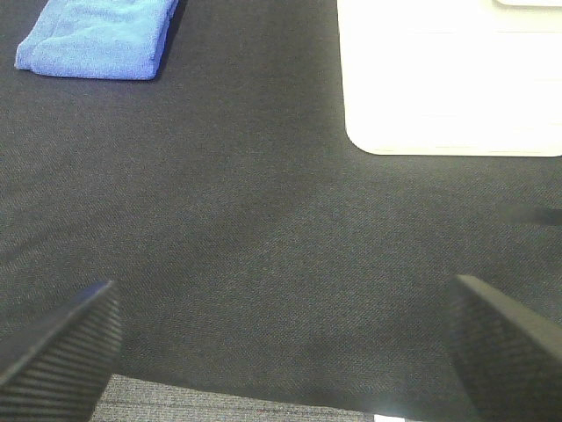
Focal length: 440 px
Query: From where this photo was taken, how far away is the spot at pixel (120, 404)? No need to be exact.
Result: 31cm.
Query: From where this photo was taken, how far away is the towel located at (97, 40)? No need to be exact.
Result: 50cm.
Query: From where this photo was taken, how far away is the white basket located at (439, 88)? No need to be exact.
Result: 44cm.
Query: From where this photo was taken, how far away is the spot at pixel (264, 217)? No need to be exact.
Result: 39cm.
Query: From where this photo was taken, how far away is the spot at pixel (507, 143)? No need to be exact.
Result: 41cm.
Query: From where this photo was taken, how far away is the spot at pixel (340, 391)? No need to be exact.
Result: 31cm.
